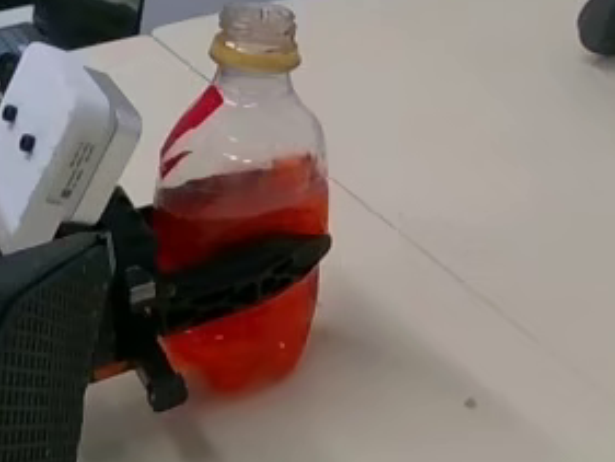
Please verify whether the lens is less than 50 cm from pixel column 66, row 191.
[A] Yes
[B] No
[A] Yes
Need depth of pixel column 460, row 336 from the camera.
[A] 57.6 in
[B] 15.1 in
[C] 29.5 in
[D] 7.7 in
[B] 15.1 in
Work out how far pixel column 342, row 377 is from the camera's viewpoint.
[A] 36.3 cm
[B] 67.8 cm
[A] 36.3 cm
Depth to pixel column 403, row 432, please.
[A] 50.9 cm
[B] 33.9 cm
[B] 33.9 cm
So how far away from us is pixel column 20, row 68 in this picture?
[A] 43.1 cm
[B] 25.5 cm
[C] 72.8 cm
[B] 25.5 cm
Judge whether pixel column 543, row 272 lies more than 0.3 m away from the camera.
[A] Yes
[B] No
[A] Yes
